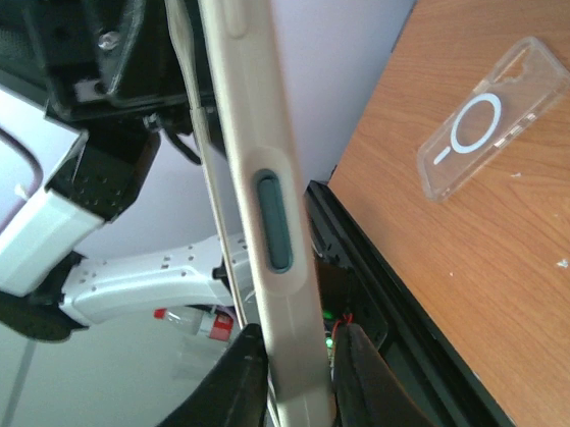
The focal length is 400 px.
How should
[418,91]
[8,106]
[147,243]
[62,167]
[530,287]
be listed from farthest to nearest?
[147,243], [8,106], [418,91], [62,167], [530,287]

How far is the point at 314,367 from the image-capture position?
72mm

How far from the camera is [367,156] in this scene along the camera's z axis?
21.63 inches

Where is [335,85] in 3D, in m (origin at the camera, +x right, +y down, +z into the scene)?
(0.087, -0.218, 0.668)

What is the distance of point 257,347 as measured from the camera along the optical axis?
75mm

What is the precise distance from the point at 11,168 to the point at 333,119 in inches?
21.64

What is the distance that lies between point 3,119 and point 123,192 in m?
0.47

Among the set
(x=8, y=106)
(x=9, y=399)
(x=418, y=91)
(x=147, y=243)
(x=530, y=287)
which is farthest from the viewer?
(x=9, y=399)

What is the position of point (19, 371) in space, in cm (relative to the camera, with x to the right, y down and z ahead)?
(-60.5, 36.0, 93.2)

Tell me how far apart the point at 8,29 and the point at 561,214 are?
354mm

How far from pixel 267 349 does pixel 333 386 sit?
0.049 feet

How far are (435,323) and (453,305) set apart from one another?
2.3 cm

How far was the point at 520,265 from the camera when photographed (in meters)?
0.27

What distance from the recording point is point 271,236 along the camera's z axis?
6.8cm

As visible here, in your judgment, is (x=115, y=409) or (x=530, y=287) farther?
(x=115, y=409)

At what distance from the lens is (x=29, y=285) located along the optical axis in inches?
16.82

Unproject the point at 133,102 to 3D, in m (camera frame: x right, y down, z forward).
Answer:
(-0.065, -0.048, 0.172)

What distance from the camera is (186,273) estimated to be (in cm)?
41.3

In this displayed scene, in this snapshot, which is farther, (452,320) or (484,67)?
(484,67)

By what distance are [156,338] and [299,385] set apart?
95.3cm

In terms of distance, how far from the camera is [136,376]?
972 millimetres

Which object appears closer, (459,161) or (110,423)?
(459,161)

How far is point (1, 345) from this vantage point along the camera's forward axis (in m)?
0.90
